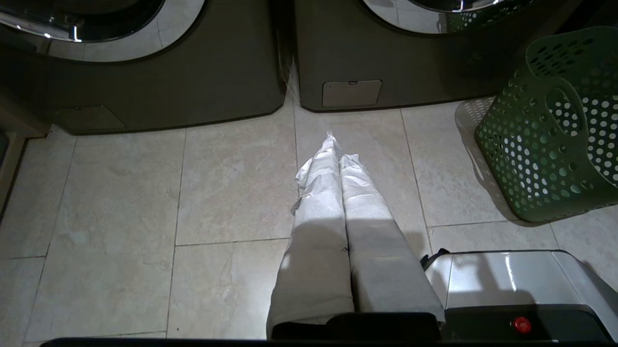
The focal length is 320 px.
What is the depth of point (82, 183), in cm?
92.8
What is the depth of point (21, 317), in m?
0.791
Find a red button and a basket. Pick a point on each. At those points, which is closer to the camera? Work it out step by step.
Red button: pixel (522, 325), depth ≈ 52.1 cm
Basket: pixel (545, 140), depth ≈ 66.1 cm
Compare the depths: 52.1 < 66.1
Closer to the camera: red button
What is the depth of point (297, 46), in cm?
77.8
